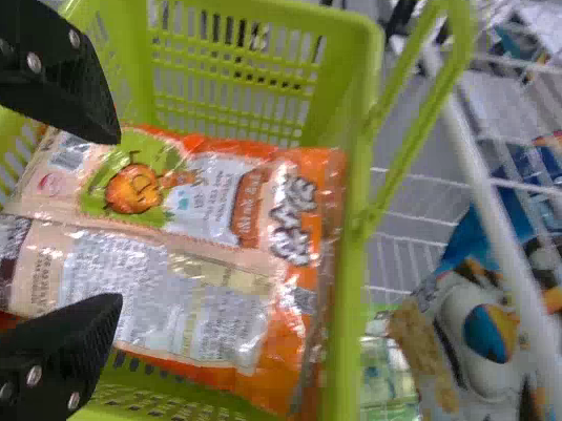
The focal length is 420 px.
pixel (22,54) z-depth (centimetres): 10
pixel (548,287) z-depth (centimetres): 35
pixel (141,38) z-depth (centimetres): 38
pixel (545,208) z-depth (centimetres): 37
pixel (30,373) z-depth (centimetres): 9
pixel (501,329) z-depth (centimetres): 36
